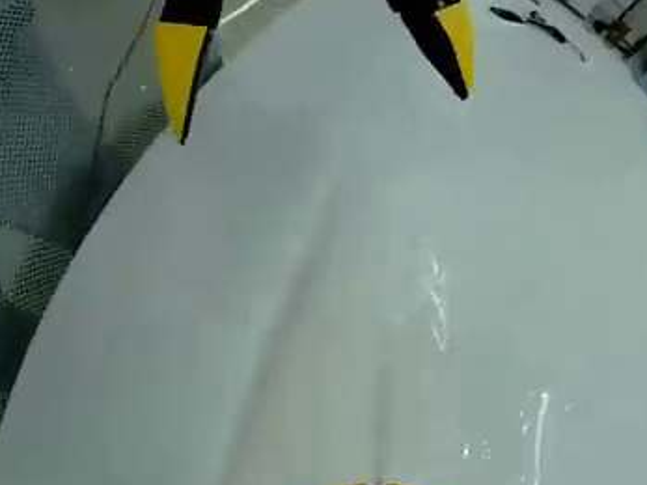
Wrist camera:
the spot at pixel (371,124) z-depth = 34.4 cm
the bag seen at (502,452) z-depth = 22.6 cm
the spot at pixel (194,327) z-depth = 21.2 cm
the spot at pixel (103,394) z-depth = 17.7 cm
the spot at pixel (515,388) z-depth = 25.5 cm
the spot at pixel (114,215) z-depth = 22.8 cm
